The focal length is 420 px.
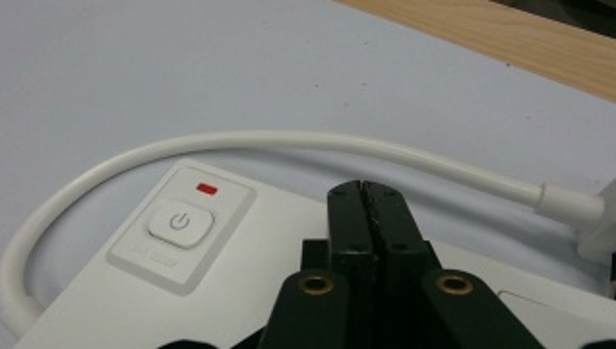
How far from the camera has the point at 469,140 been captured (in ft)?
0.570

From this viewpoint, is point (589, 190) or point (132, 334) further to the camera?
point (589, 190)

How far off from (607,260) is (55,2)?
0.323m

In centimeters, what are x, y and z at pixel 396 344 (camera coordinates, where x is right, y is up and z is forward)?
(1.5, -2.8, 6.8)

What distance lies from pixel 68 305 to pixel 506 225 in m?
0.138

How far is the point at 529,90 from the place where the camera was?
0.192 meters

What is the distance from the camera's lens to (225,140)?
17.0 cm

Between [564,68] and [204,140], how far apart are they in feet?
0.669

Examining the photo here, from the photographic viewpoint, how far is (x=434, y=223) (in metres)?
0.149

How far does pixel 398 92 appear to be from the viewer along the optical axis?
197 mm

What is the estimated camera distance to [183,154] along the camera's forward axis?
175 millimetres

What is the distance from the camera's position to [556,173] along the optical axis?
0.521ft

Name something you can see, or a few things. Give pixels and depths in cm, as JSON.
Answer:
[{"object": "power button", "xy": [179, 223], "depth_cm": 12.0}]

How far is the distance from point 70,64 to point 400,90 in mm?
172

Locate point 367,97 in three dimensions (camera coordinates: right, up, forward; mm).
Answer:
(28, 35, 196)

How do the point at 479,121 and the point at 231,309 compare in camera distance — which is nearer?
the point at 231,309

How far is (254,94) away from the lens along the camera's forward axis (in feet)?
0.663

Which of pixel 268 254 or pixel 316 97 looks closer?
pixel 268 254
